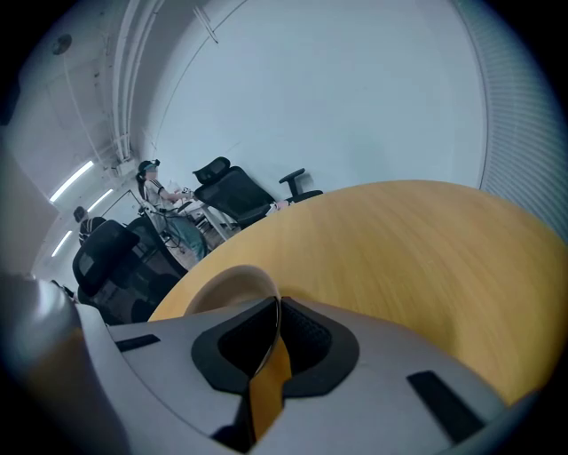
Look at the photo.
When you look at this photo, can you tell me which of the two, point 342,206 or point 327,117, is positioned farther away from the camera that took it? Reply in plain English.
Point 327,117 is the farther one.
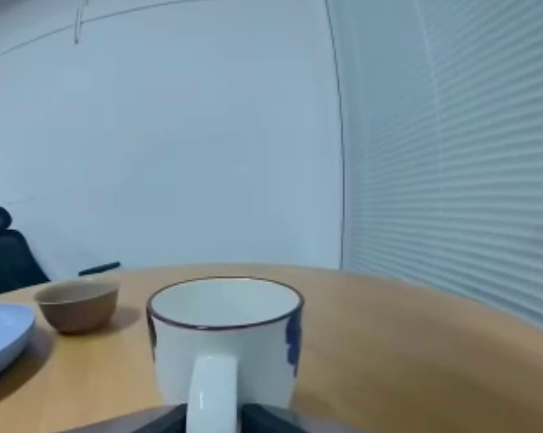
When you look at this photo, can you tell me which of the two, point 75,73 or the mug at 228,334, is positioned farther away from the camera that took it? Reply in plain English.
Point 75,73 is the farther one.
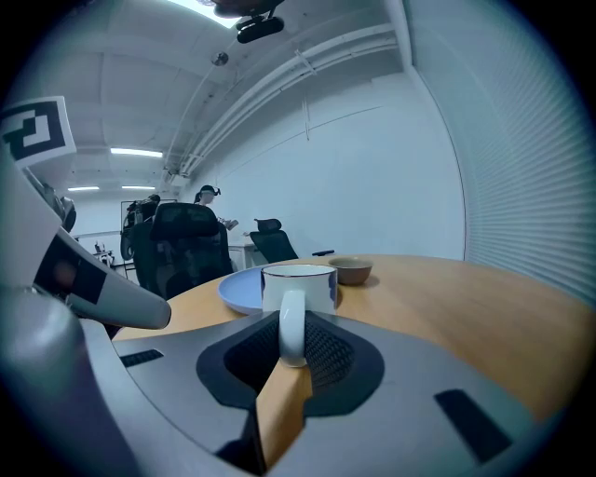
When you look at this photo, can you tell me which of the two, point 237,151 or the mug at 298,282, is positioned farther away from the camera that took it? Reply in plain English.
Point 237,151 is the farther one.
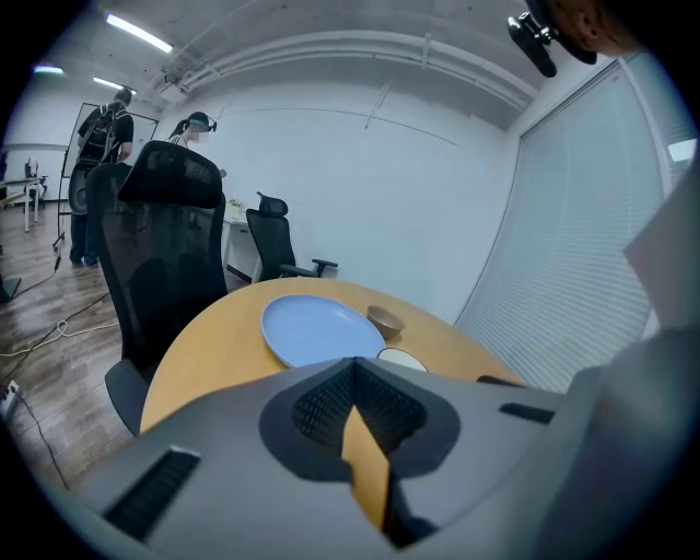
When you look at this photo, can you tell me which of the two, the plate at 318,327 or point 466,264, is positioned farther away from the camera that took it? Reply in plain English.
Point 466,264 is the farther one.
